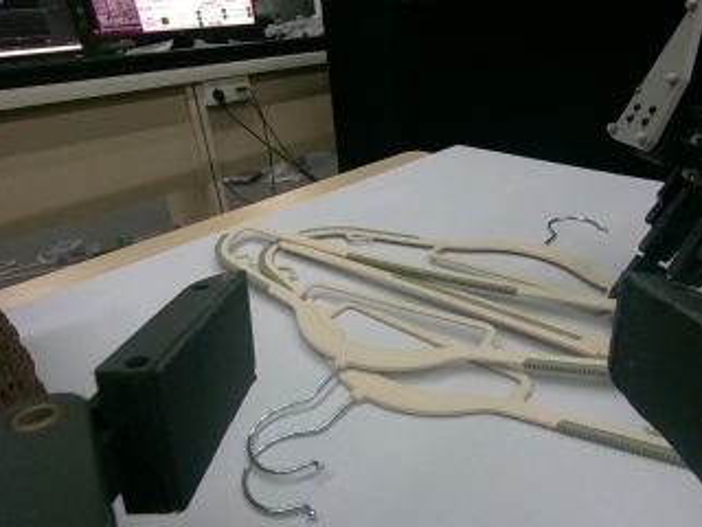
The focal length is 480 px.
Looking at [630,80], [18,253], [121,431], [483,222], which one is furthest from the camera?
[18,253]

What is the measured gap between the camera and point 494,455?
0.765 ft

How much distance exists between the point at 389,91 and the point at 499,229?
1.110m

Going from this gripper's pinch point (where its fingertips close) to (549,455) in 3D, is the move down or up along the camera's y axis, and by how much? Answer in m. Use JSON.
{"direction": "down", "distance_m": 0.089}

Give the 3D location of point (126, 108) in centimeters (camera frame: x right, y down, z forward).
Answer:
(-69.8, -48.5, 154.9)

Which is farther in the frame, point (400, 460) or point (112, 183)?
point (112, 183)

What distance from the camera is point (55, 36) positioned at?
173.9 cm

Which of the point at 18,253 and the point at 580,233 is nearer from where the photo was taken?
the point at 580,233

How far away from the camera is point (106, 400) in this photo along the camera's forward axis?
0.068 metres

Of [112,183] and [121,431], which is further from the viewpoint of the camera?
[112,183]

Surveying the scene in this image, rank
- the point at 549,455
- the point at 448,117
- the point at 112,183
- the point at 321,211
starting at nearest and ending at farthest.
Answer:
the point at 549,455, the point at 321,211, the point at 448,117, the point at 112,183

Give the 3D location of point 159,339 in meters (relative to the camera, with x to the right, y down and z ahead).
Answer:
(-0.029, 0.011, 0.075)

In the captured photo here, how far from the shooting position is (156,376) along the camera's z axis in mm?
67

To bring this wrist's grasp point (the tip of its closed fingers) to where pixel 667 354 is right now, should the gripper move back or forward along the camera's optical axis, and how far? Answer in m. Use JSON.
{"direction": "back", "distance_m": 0.034}

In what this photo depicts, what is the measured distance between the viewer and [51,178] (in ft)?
4.962

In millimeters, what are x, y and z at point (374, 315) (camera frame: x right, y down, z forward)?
(18, 38, 352)

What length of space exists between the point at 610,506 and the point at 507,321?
5.51 inches

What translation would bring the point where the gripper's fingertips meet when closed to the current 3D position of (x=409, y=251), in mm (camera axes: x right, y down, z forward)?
(35, -19, 327)

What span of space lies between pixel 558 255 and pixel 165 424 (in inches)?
15.30

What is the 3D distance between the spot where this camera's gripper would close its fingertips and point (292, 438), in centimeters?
17.9

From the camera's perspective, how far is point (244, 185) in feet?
6.128

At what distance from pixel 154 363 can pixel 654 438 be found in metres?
0.251

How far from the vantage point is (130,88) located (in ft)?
4.891

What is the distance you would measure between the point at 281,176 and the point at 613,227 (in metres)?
1.602

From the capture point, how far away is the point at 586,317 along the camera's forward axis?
12.75 inches

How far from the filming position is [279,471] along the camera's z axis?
0.240 meters
